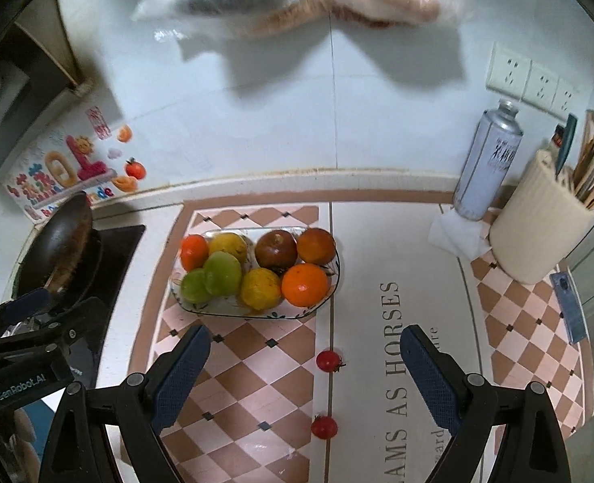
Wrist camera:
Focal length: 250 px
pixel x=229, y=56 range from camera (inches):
11.5
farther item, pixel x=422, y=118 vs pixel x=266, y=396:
pixel x=422, y=118
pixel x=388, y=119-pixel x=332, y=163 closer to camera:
pixel x=388, y=119
